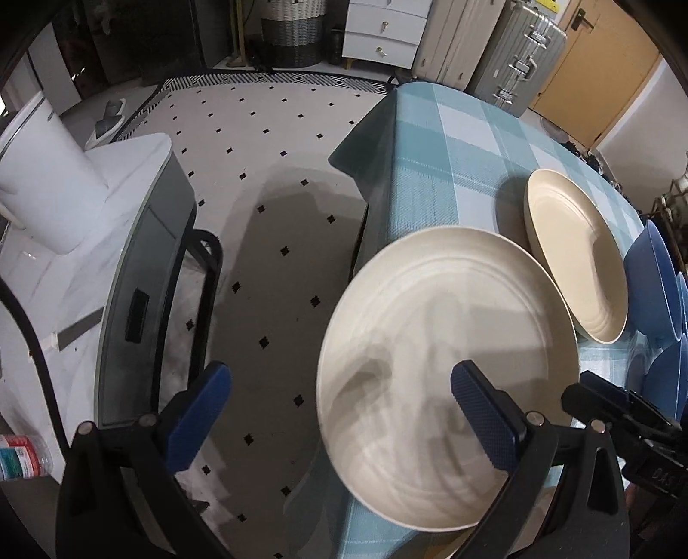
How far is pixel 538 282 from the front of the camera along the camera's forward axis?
0.497ft

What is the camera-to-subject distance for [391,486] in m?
0.117

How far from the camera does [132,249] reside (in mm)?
265

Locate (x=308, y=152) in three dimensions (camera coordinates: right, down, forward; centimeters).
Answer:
(-10.2, -42.0, 76.0)

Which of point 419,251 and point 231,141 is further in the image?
point 231,141

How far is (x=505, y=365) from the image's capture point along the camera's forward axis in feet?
0.492

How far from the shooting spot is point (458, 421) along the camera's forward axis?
138mm

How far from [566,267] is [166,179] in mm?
524

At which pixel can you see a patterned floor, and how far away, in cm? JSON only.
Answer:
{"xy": [267, 181], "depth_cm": 70.6}

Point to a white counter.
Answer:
(65, 275)

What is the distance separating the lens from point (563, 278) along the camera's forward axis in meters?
0.186

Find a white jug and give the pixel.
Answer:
(39, 181)

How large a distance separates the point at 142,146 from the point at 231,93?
86.9 cm

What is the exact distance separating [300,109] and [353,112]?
0.674 feet

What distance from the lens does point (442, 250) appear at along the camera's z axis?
15.6cm

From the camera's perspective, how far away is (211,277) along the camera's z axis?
0.581m

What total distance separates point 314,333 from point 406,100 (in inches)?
18.95

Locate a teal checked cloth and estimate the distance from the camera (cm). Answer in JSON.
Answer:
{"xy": [434, 142], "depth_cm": 22.0}

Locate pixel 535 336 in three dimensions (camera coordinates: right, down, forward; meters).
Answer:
(0.144, 0.037, 0.154)

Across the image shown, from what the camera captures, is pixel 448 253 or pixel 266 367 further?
pixel 266 367
